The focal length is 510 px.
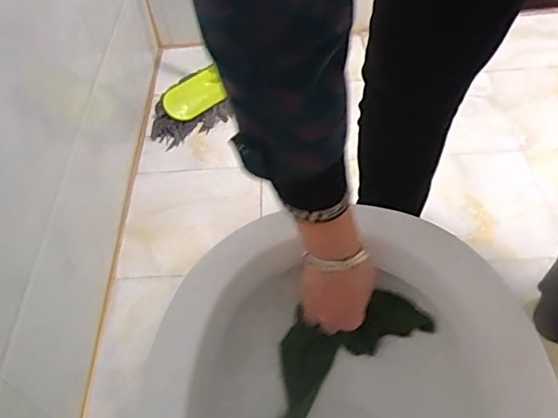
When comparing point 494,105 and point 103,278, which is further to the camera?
point 494,105

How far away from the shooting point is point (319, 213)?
1.388ft

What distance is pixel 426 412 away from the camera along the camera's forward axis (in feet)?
1.724

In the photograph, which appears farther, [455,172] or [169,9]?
[169,9]

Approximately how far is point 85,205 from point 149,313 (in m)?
0.214

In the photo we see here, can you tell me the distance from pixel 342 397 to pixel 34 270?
16.93 inches

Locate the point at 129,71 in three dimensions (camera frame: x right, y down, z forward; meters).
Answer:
(-0.335, -0.308, 1.144)

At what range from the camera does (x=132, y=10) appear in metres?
1.133

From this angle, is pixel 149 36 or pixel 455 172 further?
pixel 149 36

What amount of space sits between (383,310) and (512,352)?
0.133 metres

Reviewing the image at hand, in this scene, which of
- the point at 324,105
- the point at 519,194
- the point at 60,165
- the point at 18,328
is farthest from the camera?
the point at 519,194

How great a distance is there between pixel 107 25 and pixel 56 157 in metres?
0.396

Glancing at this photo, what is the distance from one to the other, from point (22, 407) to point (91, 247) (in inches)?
11.92

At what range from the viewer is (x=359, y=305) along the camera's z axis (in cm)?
49.8

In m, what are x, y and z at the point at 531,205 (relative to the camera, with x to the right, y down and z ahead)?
(0.464, -0.006, 0.949)

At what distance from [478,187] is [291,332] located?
1.937ft

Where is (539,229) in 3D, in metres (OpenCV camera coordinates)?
(0.460, 0.037, 0.911)

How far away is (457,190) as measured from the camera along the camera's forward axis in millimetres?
999

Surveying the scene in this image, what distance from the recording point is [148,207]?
1.006 m

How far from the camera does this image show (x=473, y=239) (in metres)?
0.941

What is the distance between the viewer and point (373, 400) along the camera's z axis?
54.9cm

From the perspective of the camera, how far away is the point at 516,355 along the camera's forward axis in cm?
47.5

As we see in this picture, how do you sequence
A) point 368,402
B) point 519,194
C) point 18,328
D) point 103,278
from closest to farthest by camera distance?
point 368,402 < point 18,328 < point 103,278 < point 519,194
